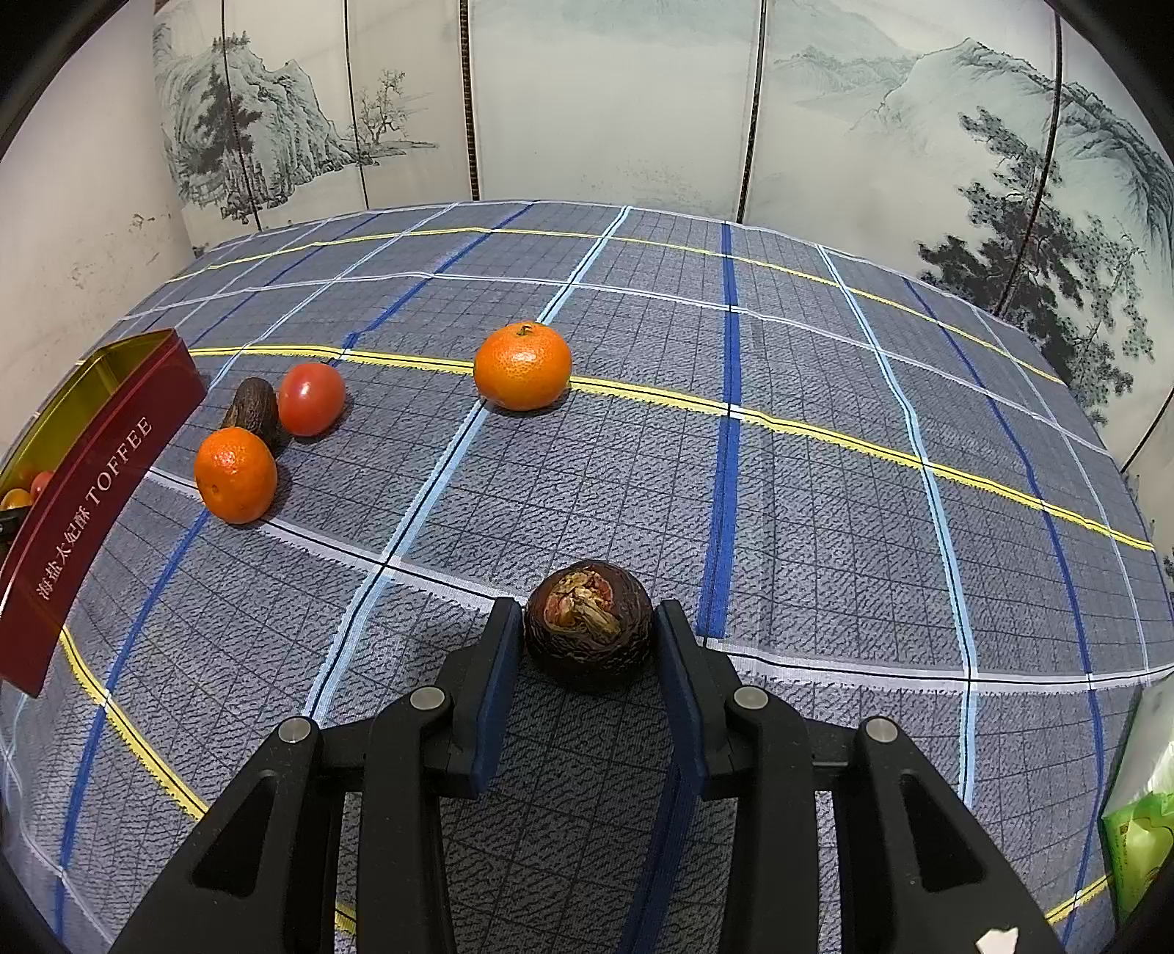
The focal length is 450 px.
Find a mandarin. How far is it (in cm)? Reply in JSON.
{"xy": [523, 362], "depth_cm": 16.7}
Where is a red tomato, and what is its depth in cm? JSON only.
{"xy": [312, 395], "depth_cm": 16.4}
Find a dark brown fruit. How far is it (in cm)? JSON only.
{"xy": [254, 402], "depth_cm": 15.4}
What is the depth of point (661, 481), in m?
0.162
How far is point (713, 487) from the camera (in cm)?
16.1
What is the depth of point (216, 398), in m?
0.206
